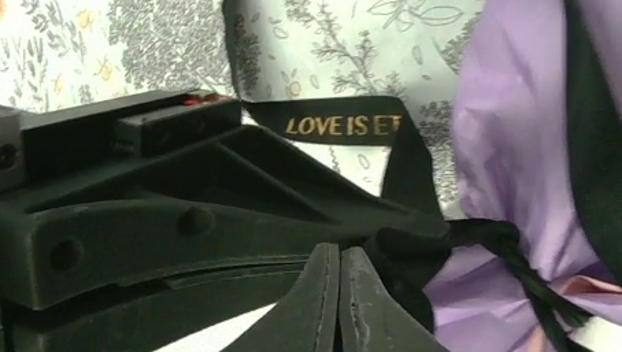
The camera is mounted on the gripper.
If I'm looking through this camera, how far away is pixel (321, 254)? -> 13.3 cm
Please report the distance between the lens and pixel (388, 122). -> 28.8 cm
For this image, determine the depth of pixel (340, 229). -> 17.5 cm
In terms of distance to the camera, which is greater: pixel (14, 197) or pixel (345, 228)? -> pixel (345, 228)
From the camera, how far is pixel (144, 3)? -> 40.2 cm
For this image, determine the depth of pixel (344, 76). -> 30.3 cm
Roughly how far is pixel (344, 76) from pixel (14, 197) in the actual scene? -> 19.1 cm
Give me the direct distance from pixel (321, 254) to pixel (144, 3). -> 32.1 cm
